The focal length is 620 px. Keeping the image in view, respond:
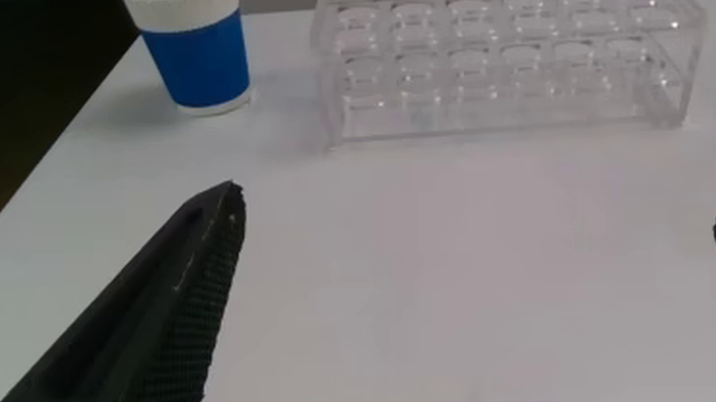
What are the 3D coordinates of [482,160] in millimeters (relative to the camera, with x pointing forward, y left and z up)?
(390, -79, 25)

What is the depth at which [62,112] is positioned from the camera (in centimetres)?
219.9

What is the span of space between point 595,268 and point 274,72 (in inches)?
12.62

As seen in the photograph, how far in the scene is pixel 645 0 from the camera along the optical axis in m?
0.38

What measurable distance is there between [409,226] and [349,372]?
0.10 m

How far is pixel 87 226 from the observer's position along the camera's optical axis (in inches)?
15.32

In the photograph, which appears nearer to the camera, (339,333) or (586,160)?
(339,333)

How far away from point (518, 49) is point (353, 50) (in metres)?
0.10

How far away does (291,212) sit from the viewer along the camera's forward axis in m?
0.37

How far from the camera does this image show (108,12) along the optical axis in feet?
9.35

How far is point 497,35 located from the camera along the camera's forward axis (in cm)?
38.4

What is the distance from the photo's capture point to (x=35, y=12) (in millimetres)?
2945

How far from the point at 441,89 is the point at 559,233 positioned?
12.9 centimetres

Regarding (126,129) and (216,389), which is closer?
(216,389)

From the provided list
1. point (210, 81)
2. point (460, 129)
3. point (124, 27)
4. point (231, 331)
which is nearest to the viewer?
point (231, 331)

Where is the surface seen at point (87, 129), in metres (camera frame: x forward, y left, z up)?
(0.481, 0.197, 0.052)

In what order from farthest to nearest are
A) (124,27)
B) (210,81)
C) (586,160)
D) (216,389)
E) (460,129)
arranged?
(124,27) → (210,81) → (460,129) → (586,160) → (216,389)

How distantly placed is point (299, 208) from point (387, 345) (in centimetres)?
11.9

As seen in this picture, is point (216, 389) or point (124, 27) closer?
point (216, 389)

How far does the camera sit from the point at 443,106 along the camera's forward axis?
409 mm

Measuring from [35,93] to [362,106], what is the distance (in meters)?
2.26

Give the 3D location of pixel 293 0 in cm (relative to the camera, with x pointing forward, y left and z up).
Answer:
(131.3, 12.7, 40.9)

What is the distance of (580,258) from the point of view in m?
0.31
